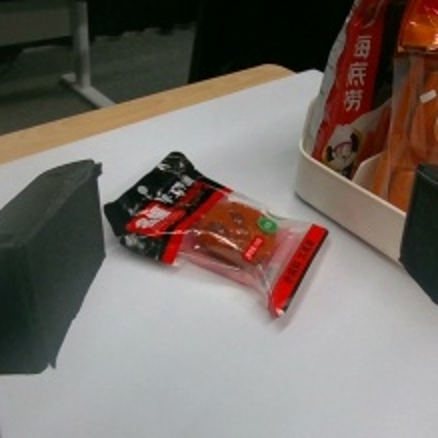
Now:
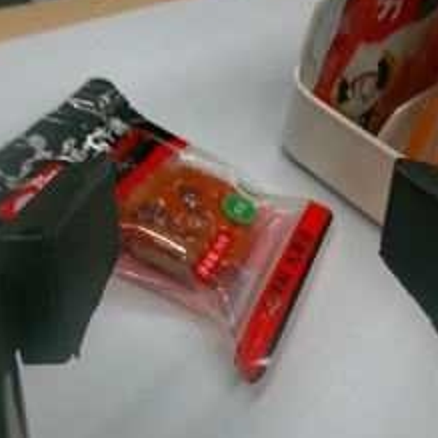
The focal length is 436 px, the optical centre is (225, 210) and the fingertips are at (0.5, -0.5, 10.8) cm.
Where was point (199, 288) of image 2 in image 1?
[246, 266]
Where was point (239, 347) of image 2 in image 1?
[270, 297]
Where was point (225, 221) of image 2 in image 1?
[259, 231]
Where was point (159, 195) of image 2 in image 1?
[219, 217]
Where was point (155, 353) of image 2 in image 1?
[219, 304]
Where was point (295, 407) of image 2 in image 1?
[305, 334]
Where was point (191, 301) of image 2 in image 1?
[240, 276]
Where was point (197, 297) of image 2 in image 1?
[244, 273]
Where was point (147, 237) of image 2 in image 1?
[214, 239]
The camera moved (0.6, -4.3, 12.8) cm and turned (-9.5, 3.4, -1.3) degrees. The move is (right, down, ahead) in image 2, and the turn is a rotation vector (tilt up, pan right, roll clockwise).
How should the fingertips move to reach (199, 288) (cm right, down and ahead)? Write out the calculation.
In image 1: (246, 266)
Lens distortion: small
With the camera's turn undone = (246, 266) rotated by (9.5, -3.4, 1.3) degrees = (220, 194)
Parallax in y = 194 − 288 = -94 px
Pixels from centre = 194 − 210 = -16 px
Depth = (focal length × move down − pixels from centre × move ahead) / parallax = (436 × (-4.3) − (-16) × 12.8) / (-94) = (-1874.8 − (-204.8)) / (-94) = -1670 / (-94) = 17.8 cm
Right of the camera = (x − centre x) × depth / focal length = (199 − 225) × 17.8 / 436 = -1.1 cm
Down from the camera = (y − centre y) × depth / focal length = (288 − 210) × 17.8 / 436 = 3.2 cm
From the fingertips = (right, down, depth) − fingertips = (-1.1, 3.2, 17.8) − (0.5, -0.5, 10.8) = (-1.6, 3.7, 7.0) cm
Between the fingers? no
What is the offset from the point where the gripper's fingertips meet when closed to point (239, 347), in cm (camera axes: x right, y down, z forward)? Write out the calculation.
In image 1: (270, 297)
Lens distortion: small
With the camera's turn undone = (270, 297) rotated by (9.5, -3.4, 1.3) degrees = (242, 224)
Parallax in y = 224 − 347 = -123 px
Pixels from centre = 224 − 210 = 14 px
Depth = (focal length × move down − pixels from centre × move ahead) / parallax = (436 × (-4.3) − 14 × 12.8) / (-123) = (-1874.8 − 179.2) / (-123) = -2054 / (-123) = 16.7 cm
Right of the camera = (x − centre x) × depth / focal length = (239 − 225) × 16.7 / 436 = 0.5 cm
Down from the camera = (y − centre y) × depth / focal length = (347 − 210) × 16.7 / 436 = 5.2 cm
From the fingertips = (right, down, depth) − fingertips = (0.5, 5.2, 16.7) − (0.5, -0.5, 10.8) = (0.0, 5.7, 5.9) cm
Between the fingers? no
